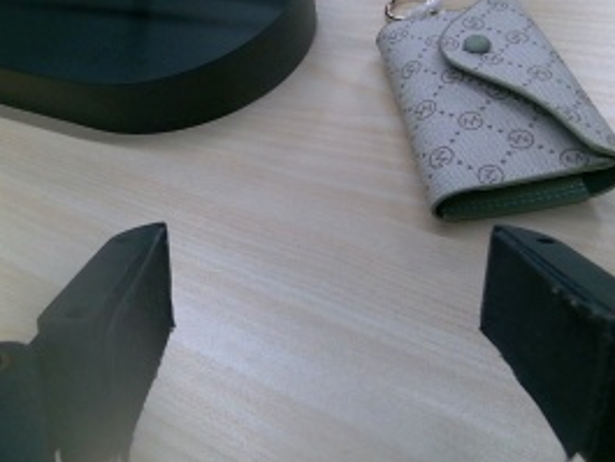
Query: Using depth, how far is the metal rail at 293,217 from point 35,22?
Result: I can't answer that: there isn't a metal rail in the photo.
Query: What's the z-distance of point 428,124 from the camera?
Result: Roughly 189 millimeters.
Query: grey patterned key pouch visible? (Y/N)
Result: Y.
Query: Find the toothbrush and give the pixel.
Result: I don't see any toothbrush in this image.
